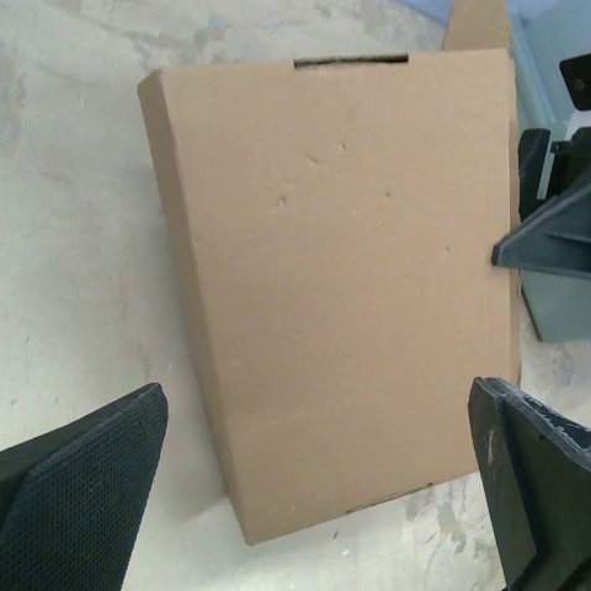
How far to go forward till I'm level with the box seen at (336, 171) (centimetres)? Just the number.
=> 14.3
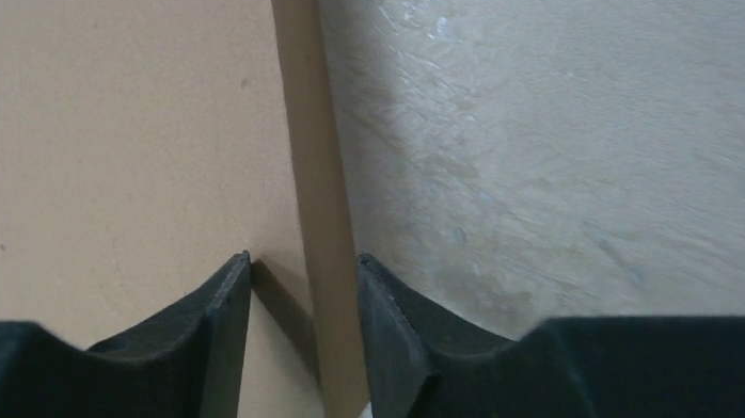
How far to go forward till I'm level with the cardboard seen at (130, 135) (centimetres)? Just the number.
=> 5.4
